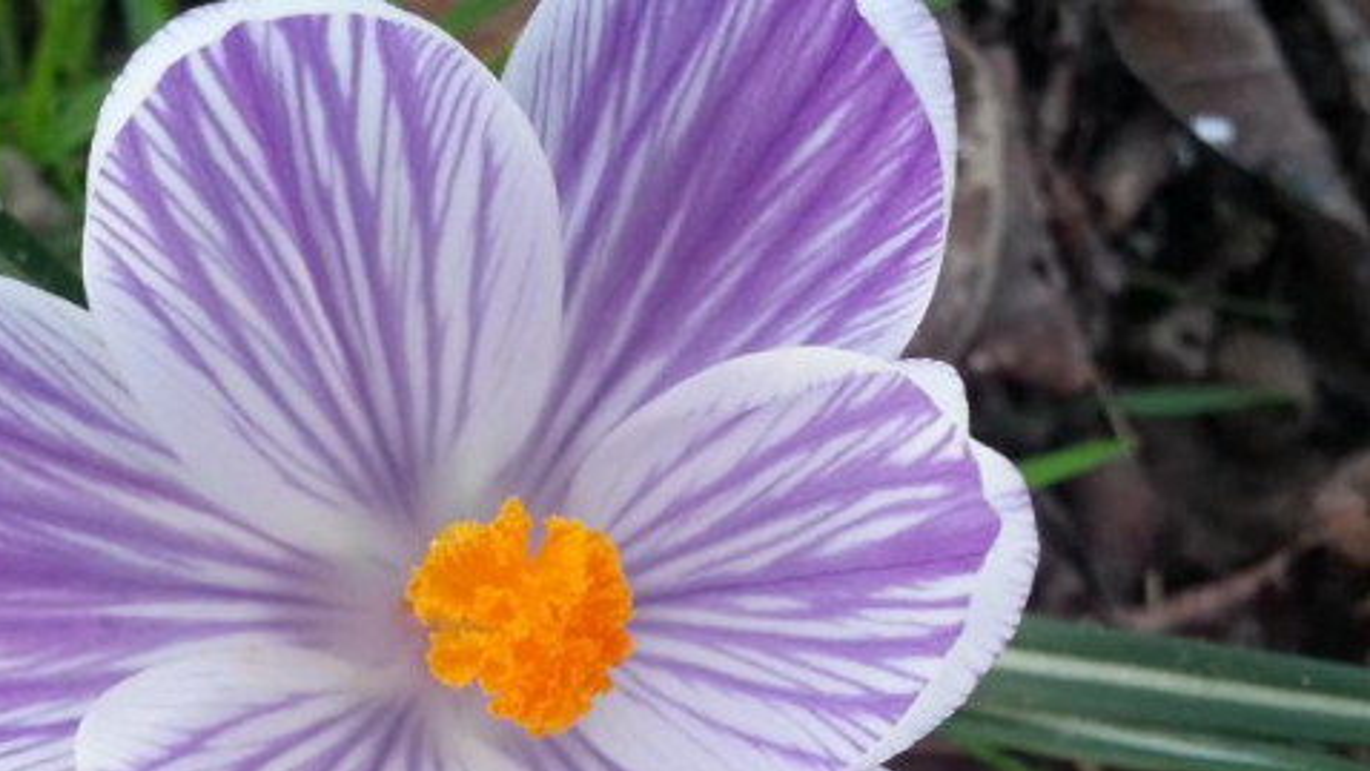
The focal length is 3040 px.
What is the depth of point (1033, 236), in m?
0.27
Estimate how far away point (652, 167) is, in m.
0.18
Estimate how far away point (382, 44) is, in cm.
16.9
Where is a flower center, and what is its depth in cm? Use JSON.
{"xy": [525, 614], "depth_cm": 17.9}
